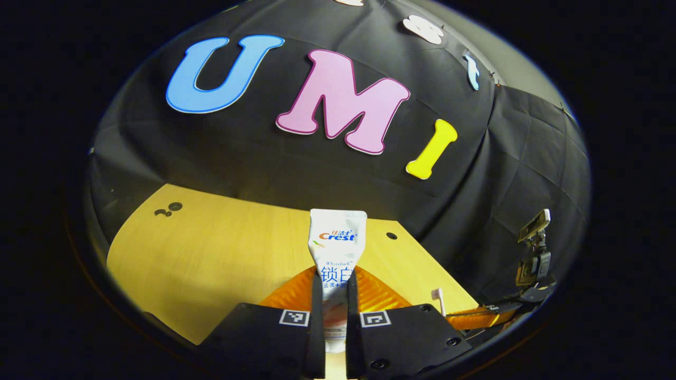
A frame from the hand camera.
Looking at this photo, what's the depth of pixel (470, 150)? (Unit: cm) Answer in JSON.
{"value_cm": 64.3}

How far is the toothpaste at (337, 248) from where the picture was taken? (Unit: cm) Answer in JSON.
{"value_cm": 13.0}

Of pixel (355, 311) and pixel (337, 129), which is a longer way from the camera? Answer in JSON.
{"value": "pixel (337, 129)"}

How far is pixel (217, 263) from where the picture was taken? (Unit: cm) Answer in JSON.
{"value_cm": 28.4}

which is deeper pixel (418, 223) or pixel (342, 69)
Answer in JSON.
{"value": "pixel (418, 223)"}

what is distance of pixel (294, 254) to the camera
(Unit: cm) Answer in JSON.
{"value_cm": 41.7}

Kindly provide the distance between pixel (217, 263) and the toothpaste at (337, 248). (Unit: cm) Answer in JSON.
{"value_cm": 33.9}

